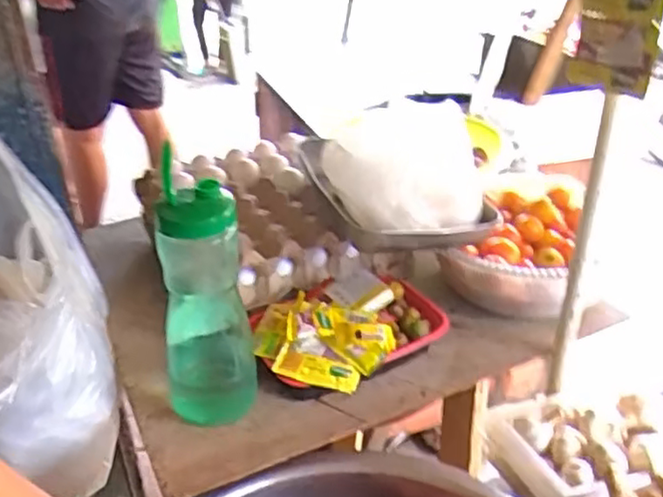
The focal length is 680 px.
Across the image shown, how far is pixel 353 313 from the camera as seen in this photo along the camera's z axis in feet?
2.431

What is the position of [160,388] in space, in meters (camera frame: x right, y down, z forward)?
(-0.187, 0.153, 0.747)

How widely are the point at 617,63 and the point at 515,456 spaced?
38.2cm

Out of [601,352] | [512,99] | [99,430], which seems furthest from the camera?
[512,99]

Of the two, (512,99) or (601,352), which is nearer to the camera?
(601,352)

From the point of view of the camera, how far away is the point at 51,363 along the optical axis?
2.147 ft

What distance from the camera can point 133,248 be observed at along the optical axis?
3.316 ft

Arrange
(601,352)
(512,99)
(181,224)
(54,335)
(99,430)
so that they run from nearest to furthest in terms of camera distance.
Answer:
(181,224) → (54,335) → (99,430) → (601,352) → (512,99)

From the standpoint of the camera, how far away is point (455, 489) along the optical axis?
66.1 centimetres

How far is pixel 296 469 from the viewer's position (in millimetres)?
682

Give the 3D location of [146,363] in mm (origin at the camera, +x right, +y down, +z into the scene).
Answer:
(-224, 139, 830)

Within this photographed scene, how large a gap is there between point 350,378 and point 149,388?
0.227 metres

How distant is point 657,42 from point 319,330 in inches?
16.25

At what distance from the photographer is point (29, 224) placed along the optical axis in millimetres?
731

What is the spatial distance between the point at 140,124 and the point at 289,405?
5.587 ft

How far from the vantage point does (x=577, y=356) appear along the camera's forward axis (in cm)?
101.8

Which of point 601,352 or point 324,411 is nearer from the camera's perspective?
point 324,411

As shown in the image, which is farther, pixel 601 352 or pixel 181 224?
pixel 601 352

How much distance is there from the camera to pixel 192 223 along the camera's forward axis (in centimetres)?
58.9

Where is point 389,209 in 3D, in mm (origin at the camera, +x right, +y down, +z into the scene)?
(72, -48, 850)

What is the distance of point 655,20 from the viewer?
543 mm

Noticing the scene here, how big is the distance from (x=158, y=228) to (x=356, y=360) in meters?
0.256

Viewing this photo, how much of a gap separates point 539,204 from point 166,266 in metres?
0.512
